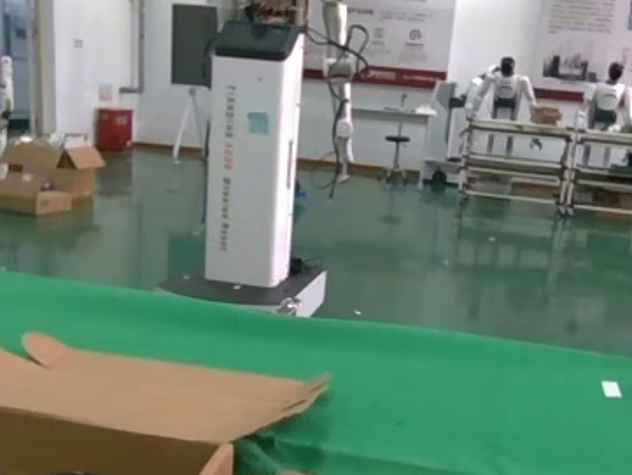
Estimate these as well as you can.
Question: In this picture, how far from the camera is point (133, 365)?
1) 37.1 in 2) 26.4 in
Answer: 2

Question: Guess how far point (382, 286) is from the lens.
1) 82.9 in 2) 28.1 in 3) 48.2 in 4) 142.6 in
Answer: 4

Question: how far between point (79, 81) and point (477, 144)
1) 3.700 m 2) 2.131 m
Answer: 1

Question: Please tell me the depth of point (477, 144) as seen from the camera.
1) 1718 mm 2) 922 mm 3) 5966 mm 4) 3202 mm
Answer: 3

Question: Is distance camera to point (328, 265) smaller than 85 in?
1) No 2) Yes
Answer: 1

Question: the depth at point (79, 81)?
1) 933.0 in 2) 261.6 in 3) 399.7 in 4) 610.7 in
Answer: 2

